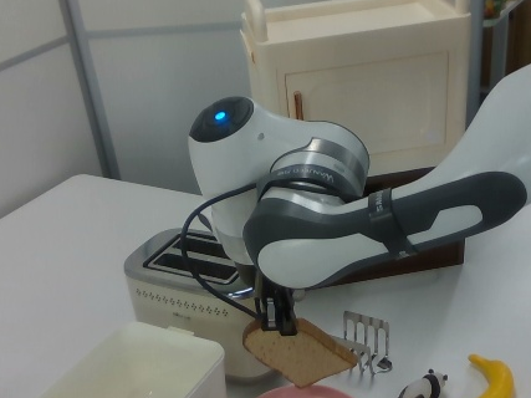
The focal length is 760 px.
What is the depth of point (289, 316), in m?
0.956
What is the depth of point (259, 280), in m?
0.875
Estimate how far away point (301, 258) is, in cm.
67.8
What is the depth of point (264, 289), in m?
0.885
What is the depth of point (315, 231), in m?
0.667
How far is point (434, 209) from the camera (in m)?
0.630
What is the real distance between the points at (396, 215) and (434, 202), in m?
0.035
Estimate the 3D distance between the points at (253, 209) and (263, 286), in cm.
12.9
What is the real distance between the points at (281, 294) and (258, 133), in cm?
24.8
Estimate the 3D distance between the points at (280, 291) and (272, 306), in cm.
2.1
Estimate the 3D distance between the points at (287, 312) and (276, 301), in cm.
5.5
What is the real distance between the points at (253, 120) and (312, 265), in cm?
15.7
